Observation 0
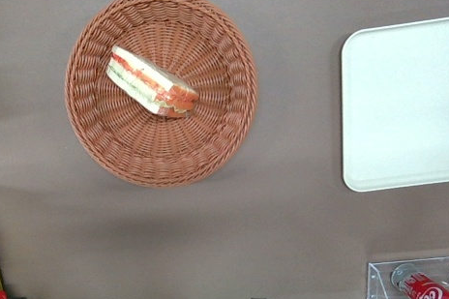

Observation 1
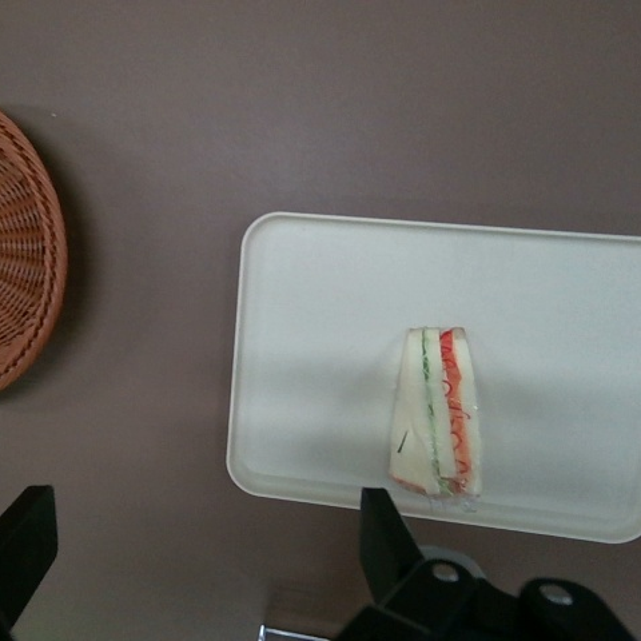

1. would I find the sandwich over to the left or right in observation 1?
right
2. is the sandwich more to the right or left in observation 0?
left
